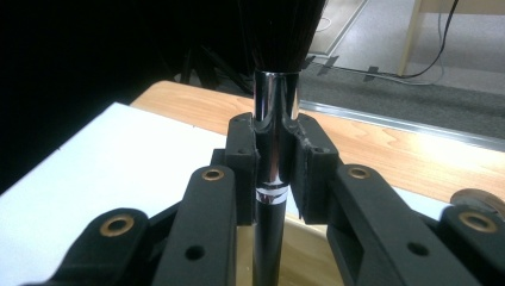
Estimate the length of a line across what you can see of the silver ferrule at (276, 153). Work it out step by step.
Physical size ~ 4.9 cm
Edge pixels: (276, 73), (276, 203)
Size in pixels = 203 - 73 = 130 px
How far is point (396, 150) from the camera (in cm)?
31.9
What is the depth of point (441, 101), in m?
1.255
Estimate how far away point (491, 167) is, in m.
0.281
